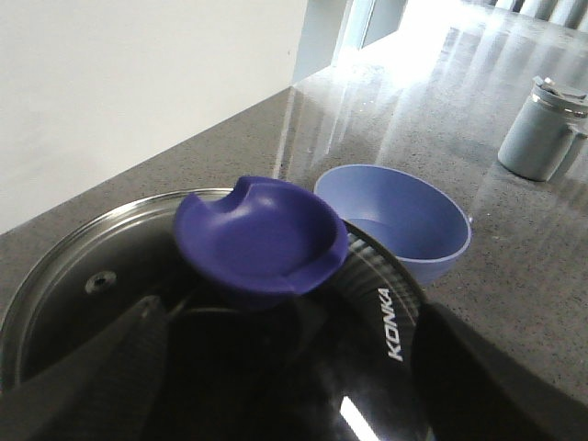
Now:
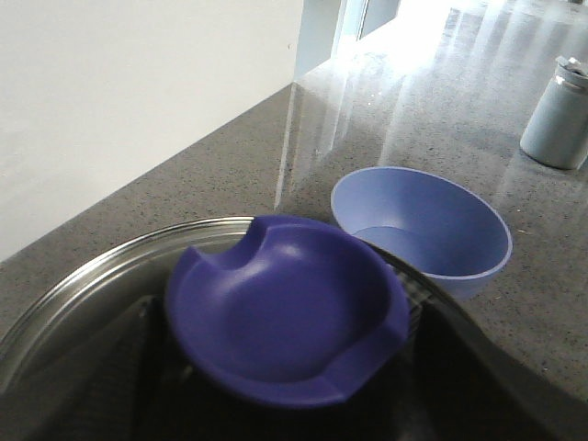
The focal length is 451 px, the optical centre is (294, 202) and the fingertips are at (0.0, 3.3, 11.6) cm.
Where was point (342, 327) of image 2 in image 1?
[300, 254]
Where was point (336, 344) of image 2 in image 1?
[295, 263]
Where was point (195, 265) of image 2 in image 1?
[195, 205]
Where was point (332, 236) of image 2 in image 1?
[299, 194]
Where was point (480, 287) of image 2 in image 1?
[438, 272]
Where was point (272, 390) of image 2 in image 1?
[245, 281]
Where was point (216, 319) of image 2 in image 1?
[209, 241]
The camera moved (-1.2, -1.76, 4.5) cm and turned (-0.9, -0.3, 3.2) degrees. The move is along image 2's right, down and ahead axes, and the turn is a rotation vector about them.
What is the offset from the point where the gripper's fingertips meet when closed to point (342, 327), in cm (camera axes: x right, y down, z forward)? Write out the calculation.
Same point in image 1: (300, 254)
Lens distortion: small
With the camera's turn undone = (300, 254) rotated by (0.9, 0.3, -3.2) degrees = (305, 246)
Disparity in y = 246 - 327 = -81 px
Pixels from centre = 246 - 202 = 44 px
Depth = (focal length * move down - pixels from centre * move ahead) / disparity = (451 * (-1.76) - 44 * 4.5) / (-81) = (-793.76 - 198) / (-81) = -991.76 / (-81) = 12.2 cm
Right of the camera = (x - centre x) * depth / focal length = (342 - 294) * 12.2 / 451 = 1.3 cm
Down from the camera = (y - centre y) * depth / focal length = (327 - 202) * 12.2 / 451 = 3.4 cm
Offset = (right, down, depth) - fingertips = (1.3, 3.4, 12.2) - (0.0, 3.3, 11.6) = (1.3, 0.1, 0.6) cm
Between the fingers? yes
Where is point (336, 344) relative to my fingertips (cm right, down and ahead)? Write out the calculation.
Same point in image 1: (295, 263)
Lens distortion: small
With the camera's turn undone = (295, 263) rotated by (0.9, 0.3, -3.2) degrees = (301, 256)
Disparity in y = 256 - 344 = -88 px
Pixels from centre = 256 - 202 = 54 px
Depth = (focal length * move down - pixels from centre * move ahead) / disparity = (451 * (-1.76) - 54 * 4.5) / (-88) = (-793.76 - 243) / (-88) = -1036.76 / (-88) = 11.8 cm
Right of the camera = (x - centre x) * depth / focal length = (336 - 294) * 11.8 / 451 = 1.1 cm
Down from the camera = (y - centre y) * depth / focal length = (344 - 202) * 11.8 / 451 = 3.7 cm
Offset = (right, down, depth) - fingertips = (1.1, 3.7, 11.8) - (0.0, 3.3, 11.6) = (1.1, 0.4, 0.2) cm
Between the fingers? yes
